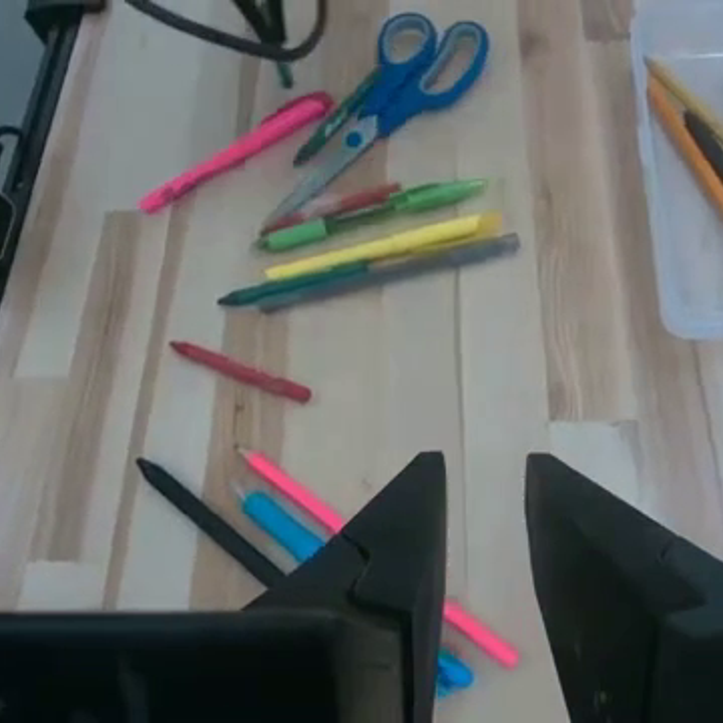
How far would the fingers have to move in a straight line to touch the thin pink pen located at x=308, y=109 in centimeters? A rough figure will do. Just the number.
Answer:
37
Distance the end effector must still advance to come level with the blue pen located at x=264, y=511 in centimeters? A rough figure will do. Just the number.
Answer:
18
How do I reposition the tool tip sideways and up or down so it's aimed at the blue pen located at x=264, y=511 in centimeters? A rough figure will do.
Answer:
left: 9, down: 12
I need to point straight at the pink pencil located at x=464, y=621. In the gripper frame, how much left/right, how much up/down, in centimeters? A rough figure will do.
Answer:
right: 1, down: 15
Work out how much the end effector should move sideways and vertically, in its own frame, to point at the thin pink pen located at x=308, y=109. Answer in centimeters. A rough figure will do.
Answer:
left: 8, up: 6
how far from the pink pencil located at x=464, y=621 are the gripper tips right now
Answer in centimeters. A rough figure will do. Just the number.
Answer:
21
